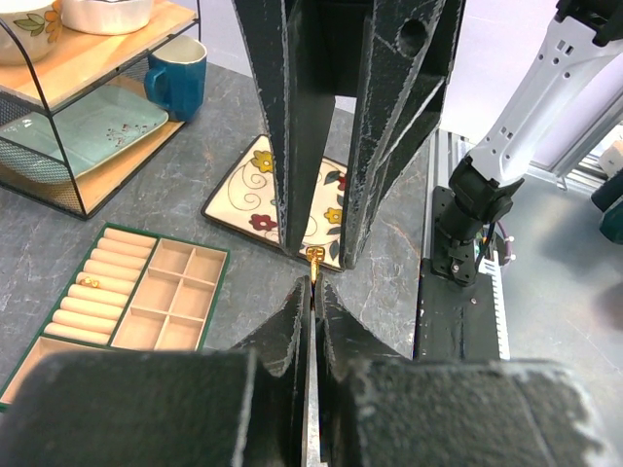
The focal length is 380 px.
farthest of the blue mug near (x=177, y=73) and pixel (x=91, y=317):
blue mug near (x=177, y=73)
which nearer pixel (x=421, y=346) or pixel (x=521, y=254):
pixel (x=421, y=346)
depth of pixel (x=367, y=221) (centimetres):
13.9
nearer of pixel (x=109, y=337) and pixel (x=559, y=225):
pixel (x=109, y=337)
pixel (x=165, y=92) camera distance (centimetres):
56.5
Euclidean the blue mug near (x=177, y=73)–pixel (x=91, y=317) (centimetres):
35.1
pixel (x=367, y=221) to pixel (x=109, y=337) straight line (centimetres):
35.2
